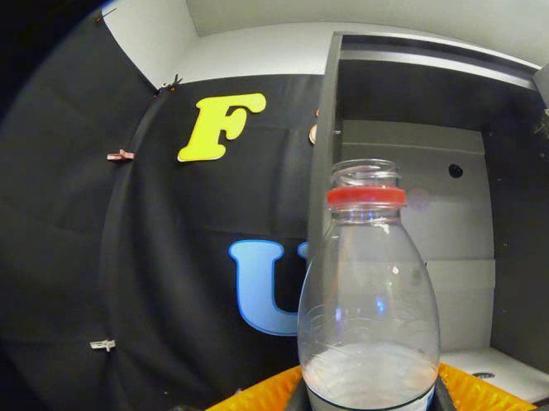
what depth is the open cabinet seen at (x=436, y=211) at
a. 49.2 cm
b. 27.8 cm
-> a. 49.2 cm
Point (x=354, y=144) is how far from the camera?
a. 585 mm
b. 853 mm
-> a. 585 mm
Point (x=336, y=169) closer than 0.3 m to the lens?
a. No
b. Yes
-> b. Yes
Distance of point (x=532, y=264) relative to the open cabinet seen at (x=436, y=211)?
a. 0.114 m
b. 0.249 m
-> b. 0.249 m
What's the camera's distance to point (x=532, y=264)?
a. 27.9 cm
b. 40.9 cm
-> a. 27.9 cm
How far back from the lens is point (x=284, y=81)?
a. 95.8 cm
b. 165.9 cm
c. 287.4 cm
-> a. 95.8 cm
